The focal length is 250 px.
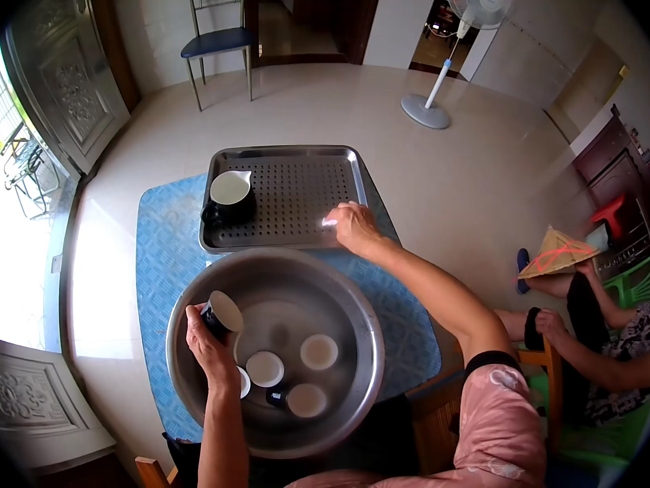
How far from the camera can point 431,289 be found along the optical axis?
0.33 m

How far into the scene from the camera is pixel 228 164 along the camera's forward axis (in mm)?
539

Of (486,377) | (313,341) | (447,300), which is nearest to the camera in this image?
(486,377)

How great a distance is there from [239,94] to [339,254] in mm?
1595

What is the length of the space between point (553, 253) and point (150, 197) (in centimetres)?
143.7

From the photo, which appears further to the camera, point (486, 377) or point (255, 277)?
point (255, 277)

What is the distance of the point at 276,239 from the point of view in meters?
0.48

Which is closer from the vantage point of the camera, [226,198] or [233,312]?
[233,312]

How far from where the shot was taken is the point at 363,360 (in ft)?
1.25

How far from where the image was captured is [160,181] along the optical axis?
1.11m

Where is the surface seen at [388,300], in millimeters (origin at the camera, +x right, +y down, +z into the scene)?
(131, 117, 494)

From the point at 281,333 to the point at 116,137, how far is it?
1.75 m

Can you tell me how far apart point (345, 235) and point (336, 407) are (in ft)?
0.97

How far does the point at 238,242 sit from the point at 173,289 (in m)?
0.17

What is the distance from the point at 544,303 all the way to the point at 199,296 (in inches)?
51.60

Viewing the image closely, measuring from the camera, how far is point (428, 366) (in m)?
0.44

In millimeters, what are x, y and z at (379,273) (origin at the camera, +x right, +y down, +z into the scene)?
(113, 61, 511)

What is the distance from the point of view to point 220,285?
0.39 meters

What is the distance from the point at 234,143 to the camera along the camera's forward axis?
4.239ft

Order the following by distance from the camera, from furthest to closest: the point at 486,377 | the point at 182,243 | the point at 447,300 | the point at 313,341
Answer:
the point at 182,243 > the point at 313,341 > the point at 447,300 > the point at 486,377

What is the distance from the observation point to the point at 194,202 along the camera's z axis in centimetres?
51.9

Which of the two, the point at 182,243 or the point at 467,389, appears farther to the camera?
the point at 182,243

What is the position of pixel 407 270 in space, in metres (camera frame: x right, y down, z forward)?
(0.123, 0.040, 0.358)
